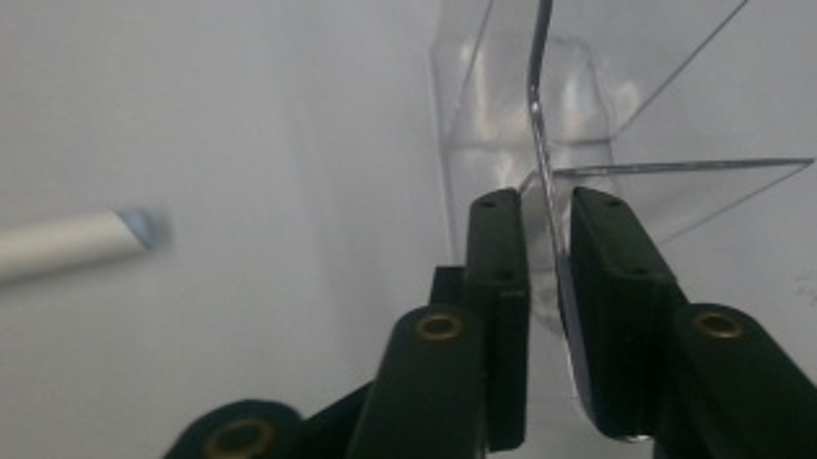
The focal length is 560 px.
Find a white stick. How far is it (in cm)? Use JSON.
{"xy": [14, 255], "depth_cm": 13.4}
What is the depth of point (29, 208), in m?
0.149
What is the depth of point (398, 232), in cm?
17.1
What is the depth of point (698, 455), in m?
0.065
